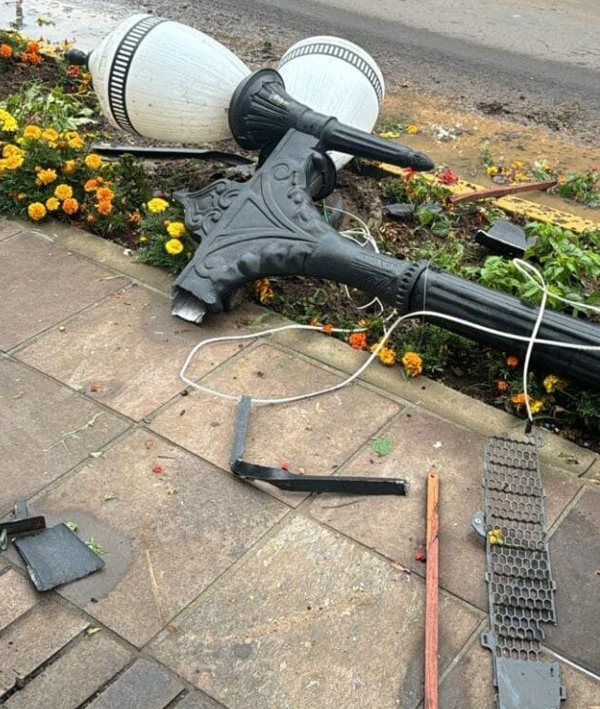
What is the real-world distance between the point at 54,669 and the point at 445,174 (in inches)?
142

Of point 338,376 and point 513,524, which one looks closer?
point 513,524

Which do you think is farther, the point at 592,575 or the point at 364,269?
the point at 364,269

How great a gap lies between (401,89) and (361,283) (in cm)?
339

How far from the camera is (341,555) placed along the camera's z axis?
10.2ft

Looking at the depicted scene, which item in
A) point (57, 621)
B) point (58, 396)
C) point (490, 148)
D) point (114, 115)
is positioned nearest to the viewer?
point (57, 621)

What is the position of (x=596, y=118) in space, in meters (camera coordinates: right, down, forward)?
(2.06, -1.64, 6.70)

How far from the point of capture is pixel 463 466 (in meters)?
3.50

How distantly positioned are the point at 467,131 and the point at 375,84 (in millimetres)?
1498

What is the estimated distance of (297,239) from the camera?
4187 mm

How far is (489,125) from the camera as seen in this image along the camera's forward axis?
6546mm

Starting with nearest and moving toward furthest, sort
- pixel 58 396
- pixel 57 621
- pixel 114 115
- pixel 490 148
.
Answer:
pixel 57 621 → pixel 58 396 → pixel 114 115 → pixel 490 148

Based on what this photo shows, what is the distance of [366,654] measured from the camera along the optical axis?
2.79 metres

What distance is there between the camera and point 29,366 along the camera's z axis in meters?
3.91

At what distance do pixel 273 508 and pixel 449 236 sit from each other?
225 centimetres

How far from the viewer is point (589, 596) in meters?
3.00

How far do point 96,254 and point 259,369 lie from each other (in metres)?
1.23

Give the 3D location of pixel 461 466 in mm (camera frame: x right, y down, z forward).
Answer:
(586, 405, 3494)

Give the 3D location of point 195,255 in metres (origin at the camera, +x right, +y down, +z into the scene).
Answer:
(-0.46, -0.44, 4.29)

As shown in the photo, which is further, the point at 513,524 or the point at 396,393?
the point at 396,393

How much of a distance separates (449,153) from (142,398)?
3.19 metres

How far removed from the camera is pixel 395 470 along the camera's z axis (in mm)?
3468

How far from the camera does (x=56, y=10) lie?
27.3ft
